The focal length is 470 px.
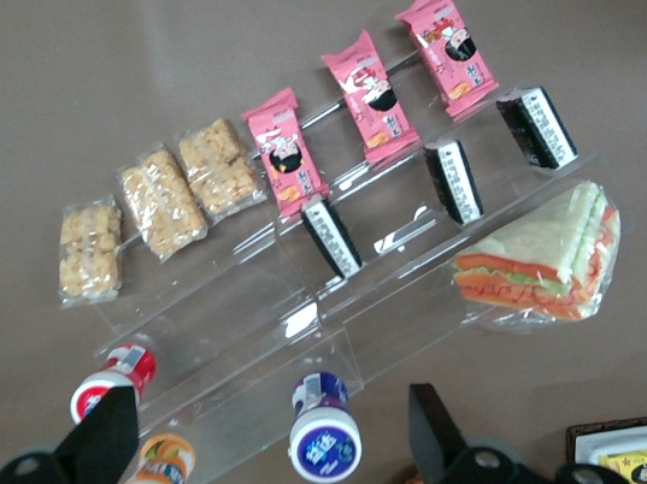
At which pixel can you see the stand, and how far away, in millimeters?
(313, 300), 573 millimeters

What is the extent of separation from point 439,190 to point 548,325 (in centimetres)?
28.0

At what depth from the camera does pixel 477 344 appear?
1.959 ft

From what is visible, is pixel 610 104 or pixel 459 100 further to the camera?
pixel 610 104

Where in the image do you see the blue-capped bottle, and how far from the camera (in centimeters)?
[323, 436], 35.4 centimeters

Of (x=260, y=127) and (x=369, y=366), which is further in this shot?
(x=369, y=366)

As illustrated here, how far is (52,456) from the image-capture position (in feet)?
0.33

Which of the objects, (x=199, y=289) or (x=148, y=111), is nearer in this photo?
(x=148, y=111)

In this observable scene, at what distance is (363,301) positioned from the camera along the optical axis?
579 millimetres

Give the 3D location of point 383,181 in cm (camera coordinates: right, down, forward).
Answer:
(7.1, -7.2, 55.3)

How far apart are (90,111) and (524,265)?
0.48 meters

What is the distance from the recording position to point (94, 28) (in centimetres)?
50.3

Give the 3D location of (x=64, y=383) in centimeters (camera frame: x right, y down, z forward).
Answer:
(-32.8, 18.0, 57.7)

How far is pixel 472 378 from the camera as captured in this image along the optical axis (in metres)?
0.60

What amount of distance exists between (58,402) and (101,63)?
1.392ft

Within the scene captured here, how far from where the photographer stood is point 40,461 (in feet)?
0.32

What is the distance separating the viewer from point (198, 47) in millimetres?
513

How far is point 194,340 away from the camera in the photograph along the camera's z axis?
0.58 metres

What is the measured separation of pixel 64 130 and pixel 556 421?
0.71 metres
